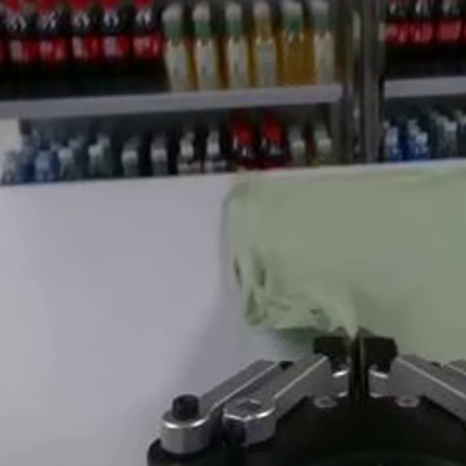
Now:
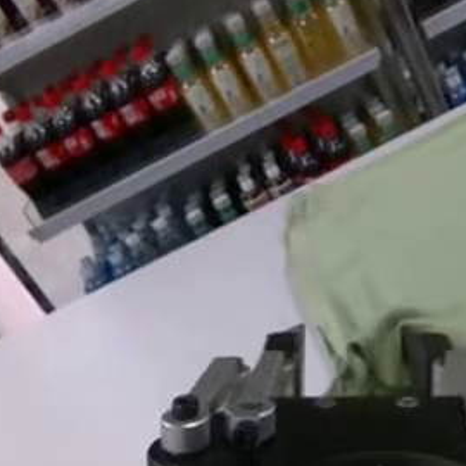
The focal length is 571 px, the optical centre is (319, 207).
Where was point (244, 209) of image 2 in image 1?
[175, 170]
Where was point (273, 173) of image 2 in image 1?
[213, 150]
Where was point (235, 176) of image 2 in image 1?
[179, 139]
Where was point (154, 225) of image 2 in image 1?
[90, 150]
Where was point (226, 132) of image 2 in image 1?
[188, 98]
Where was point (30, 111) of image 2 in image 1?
[17, 1]
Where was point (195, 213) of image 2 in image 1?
[132, 155]
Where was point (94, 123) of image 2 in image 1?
[74, 39]
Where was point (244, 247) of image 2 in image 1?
[189, 197]
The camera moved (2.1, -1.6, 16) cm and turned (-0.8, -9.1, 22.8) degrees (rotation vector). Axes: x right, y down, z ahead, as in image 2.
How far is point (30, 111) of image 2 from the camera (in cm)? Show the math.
Same point in image 1: (17, 1)
Lens distortion: small
Corrected for the turn = (17, 1) rotated by (0.8, 9.1, -22.8) degrees = (70, 115)
Shift in x = 70 − 30 = 40 px
Pixels from centre = 70 − 319 = -249 px
Depth = (focal length × move right − pixels from centre × move ahead) / shift = (571 × 2.1 − (-249) × 16) / 40 = (1199.1 − (-3984)) / 40 = 5183.1 / 40 = 129.6 cm
